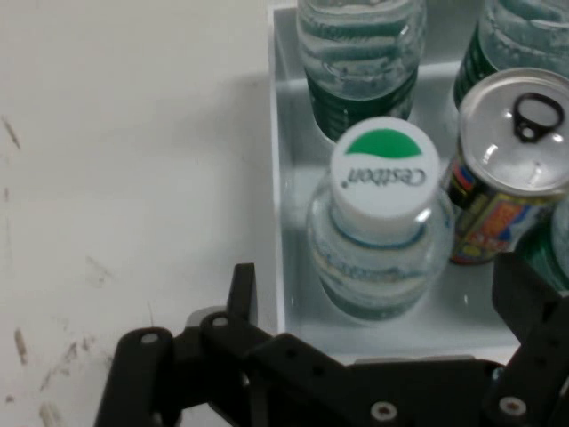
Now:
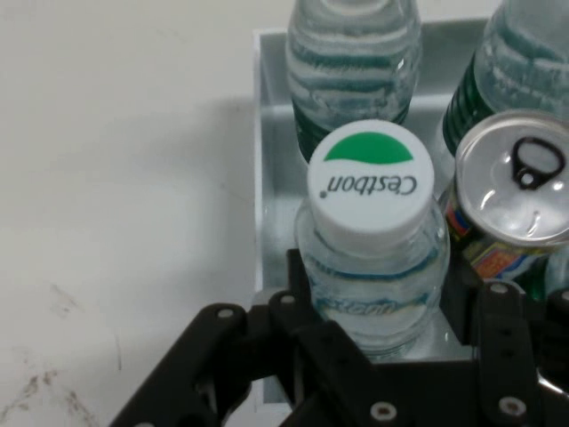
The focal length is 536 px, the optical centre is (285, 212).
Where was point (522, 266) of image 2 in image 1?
[528, 217]
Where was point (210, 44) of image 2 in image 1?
[225, 24]
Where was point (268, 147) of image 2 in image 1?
[284, 119]
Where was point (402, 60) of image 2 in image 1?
[406, 26]
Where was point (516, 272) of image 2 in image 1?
[523, 225]
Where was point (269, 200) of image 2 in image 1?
[288, 172]
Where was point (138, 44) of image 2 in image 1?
[156, 27]
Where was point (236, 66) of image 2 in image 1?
[250, 44]
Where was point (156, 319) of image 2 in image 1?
[185, 287]
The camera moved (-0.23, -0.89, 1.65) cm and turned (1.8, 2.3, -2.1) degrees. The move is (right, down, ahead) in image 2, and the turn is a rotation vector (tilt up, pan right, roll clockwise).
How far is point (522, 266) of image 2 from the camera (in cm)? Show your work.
Match in image 1: (528, 217)
Lens distortion: small
Without the rotation = (528, 217) rotated by (-1.8, -2.3, 2.1) degrees = (502, 242)
Shift in y = 242 - 266 = -24 px
Pixels from centre = 242 - 212 = 30 px
Depth = (focal length * move down - pixels from centre * move ahead) / shift = (536 * (-0.89) - 30 * 1.65) / (-24) = (-477.04 - 49.5) / (-24) = -526.54 / (-24) = 21.9 cm
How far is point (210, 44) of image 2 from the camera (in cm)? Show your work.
Match in image 1: (225, 24)
Lens distortion: small
Without the rotation = (225, 24) rotated by (-1.8, -2.3, 2.1) degrees = (210, 39)
Shift in y = 39 - 44 = -5 px, too small to triangulate
Depth: about 39.5 cm
